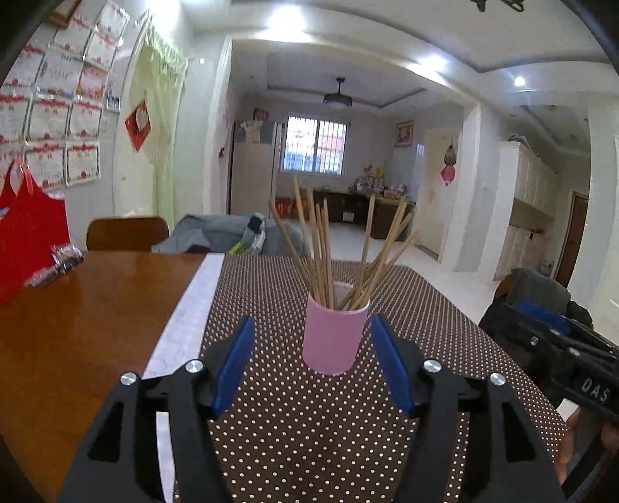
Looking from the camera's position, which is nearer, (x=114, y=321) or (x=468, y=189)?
(x=114, y=321)

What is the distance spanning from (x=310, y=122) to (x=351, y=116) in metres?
0.874

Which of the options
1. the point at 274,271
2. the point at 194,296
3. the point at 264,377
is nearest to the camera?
the point at 264,377

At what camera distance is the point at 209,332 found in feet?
1.156

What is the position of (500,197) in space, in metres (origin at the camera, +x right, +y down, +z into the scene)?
(2.598, -0.841, 2.440)

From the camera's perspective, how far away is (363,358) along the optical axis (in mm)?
346

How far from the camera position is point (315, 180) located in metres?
4.688

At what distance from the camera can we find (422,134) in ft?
10.906

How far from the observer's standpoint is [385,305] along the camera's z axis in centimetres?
50.5

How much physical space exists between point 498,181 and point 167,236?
145.42 inches

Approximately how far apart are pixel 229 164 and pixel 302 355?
3545mm

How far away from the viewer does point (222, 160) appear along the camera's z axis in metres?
2.560

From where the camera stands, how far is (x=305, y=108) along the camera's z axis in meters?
4.071

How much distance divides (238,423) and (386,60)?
288.1 centimetres

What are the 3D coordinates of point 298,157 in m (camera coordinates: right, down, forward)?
(-0.273, -2.023, 4.476)

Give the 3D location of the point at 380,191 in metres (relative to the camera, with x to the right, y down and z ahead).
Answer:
(1.316, -1.285, 4.327)

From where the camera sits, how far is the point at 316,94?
361.4 centimetres

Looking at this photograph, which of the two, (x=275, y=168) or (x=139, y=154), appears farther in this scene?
(x=275, y=168)

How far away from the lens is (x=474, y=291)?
2.311 metres

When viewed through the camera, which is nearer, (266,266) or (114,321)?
(114,321)

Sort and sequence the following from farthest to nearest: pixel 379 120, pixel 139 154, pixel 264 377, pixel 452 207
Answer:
pixel 379 120 > pixel 452 207 > pixel 139 154 > pixel 264 377

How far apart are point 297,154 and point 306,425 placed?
189.36 inches

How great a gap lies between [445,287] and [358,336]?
98.95 inches
